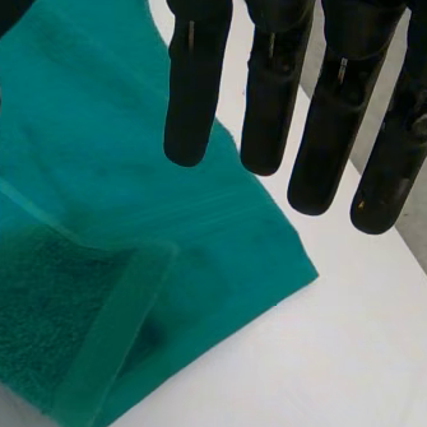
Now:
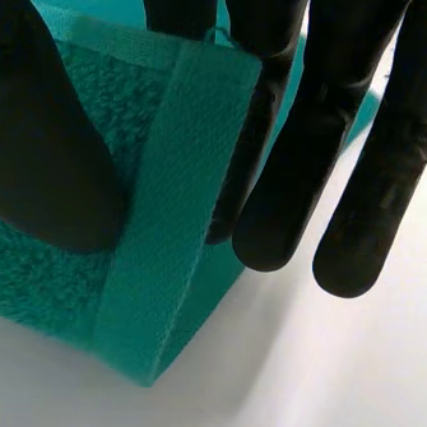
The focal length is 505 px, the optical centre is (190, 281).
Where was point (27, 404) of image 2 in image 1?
out of view
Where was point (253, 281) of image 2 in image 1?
[157, 401]
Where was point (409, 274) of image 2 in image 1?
out of view
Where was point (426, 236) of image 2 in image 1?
[313, 397]
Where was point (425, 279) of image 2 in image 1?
out of view
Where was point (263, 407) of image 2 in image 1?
out of view
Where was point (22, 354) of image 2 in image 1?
out of view
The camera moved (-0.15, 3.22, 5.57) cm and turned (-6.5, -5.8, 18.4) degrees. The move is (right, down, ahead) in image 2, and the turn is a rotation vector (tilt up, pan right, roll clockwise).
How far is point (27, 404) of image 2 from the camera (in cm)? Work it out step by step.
In image 1: out of view, so can't triangulate
Depth ≈ 15.3 cm
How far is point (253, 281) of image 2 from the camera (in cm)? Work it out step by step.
In image 1: (157, 401)
Lens distortion: small
Corrected for the turn = (157, 401) rotated by (6.5, 5.8, -18.4) degrees = (237, 339)
Parallax in y = 339 - 281 = 58 px
Pixels from centre = 339 - 281 = 58 px
Depth = (focal length · move down - pixels from centre · move ahead) / parallax = (505 · 3.22 - 58 · 5.57) / 58 = (1626.1 - 323.06) / 58 = 1303.04 / 58 = 22.5 cm
